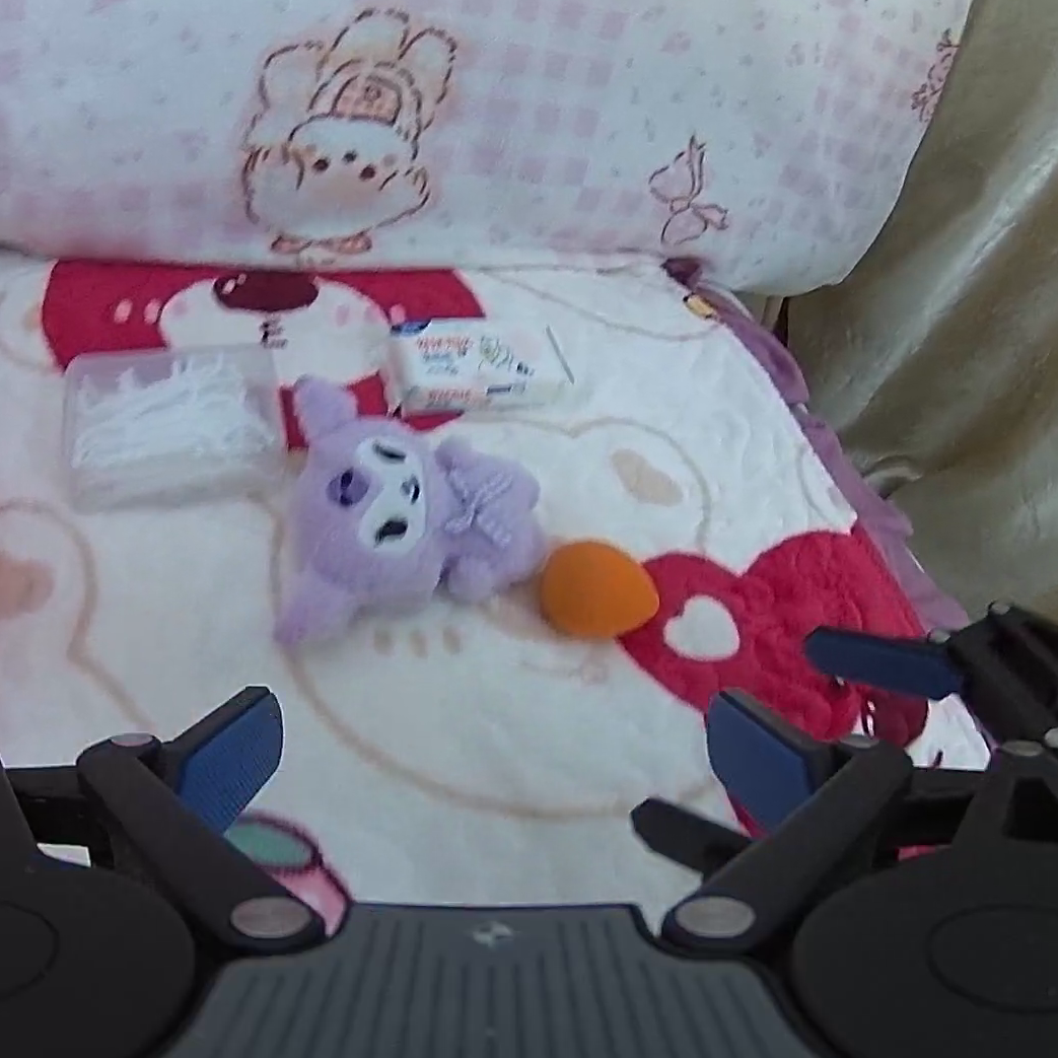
Prompt: Which sits closer to the frame's right border: the purple plush toy or the orange makeup sponge?
Response: the orange makeup sponge

Prompt: In standard image pixel coordinates, would the check x(the purple plush toy) > x(the orange makeup sponge) pass?
Response: no

